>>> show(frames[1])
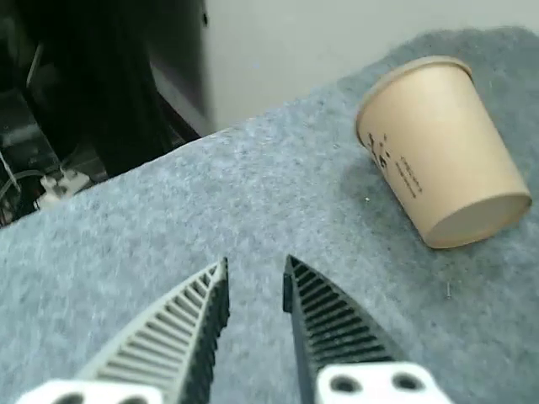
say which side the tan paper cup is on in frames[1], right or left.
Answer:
Right.
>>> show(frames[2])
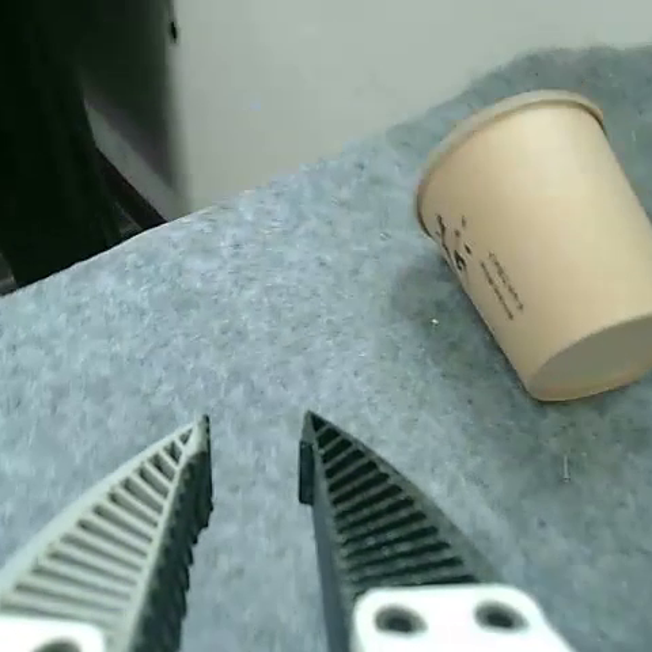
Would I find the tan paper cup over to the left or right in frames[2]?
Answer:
Right.
